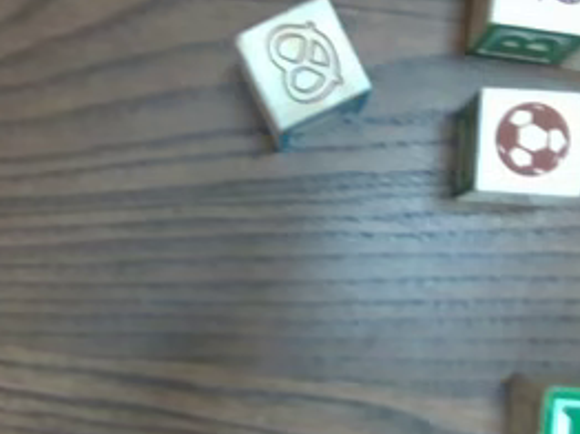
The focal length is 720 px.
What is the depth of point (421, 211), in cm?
23.3
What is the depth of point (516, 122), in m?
0.203
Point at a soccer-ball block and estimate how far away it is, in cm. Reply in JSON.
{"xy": [521, 122], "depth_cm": 20.3}
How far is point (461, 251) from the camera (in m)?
0.233
